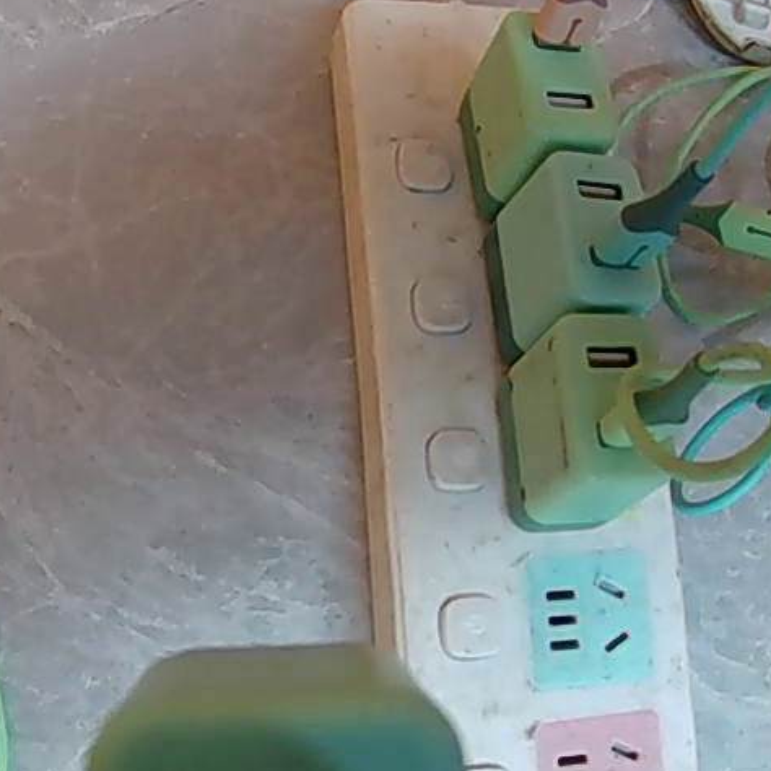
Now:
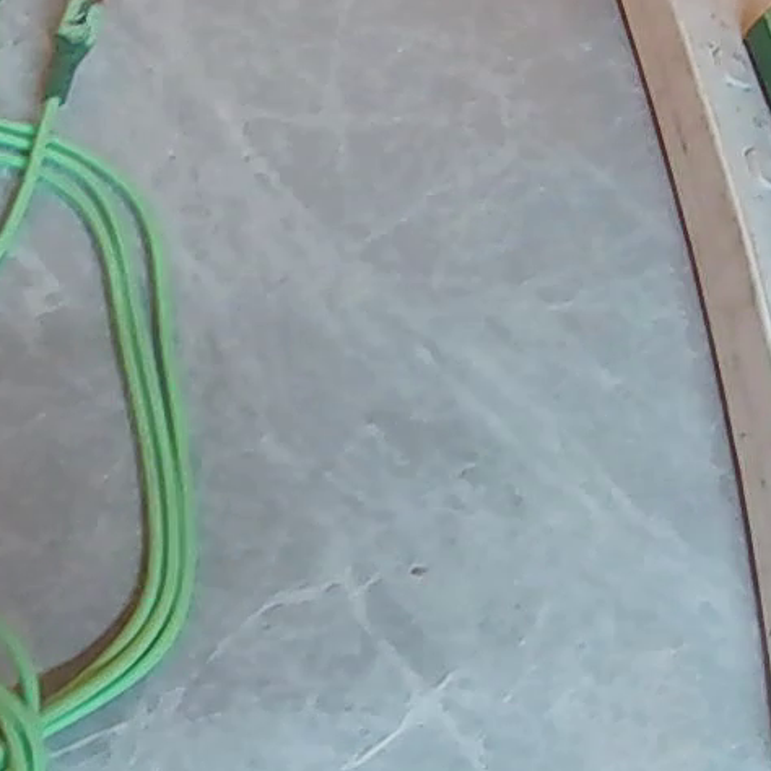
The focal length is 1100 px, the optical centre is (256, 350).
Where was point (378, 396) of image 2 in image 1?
[164, 518]
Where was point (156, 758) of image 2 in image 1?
out of view
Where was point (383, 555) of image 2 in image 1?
hidden
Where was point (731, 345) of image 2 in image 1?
hidden
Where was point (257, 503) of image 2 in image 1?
[59, 655]
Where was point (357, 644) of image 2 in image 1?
hidden
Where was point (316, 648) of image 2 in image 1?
out of view
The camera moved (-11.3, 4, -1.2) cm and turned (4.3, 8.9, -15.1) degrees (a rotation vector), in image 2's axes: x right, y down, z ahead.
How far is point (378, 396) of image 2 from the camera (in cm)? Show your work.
Match in image 1: (164, 518)
Lens distortion: small
Corrected for the turn = (164, 518) rotated by (-4.3, -8.9, 15.1) degrees = (-66, 555)
Parallax in x = -66 - 378 = -444 px
Pixels from centre = -66 - 256 = -322 px
Depth = (focal length * move right - pixels from centre * move ahead) / parallax = (1100 * (-11.3) - (-322) * (-1.2)) / (-444) = (-12430 - 386.4) / (-444) = -12816.4 / (-444) = 28.9 cm
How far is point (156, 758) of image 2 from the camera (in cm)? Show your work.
Match in image 1: out of view, so can't triangulate
Depth by eye: about 23.5 cm
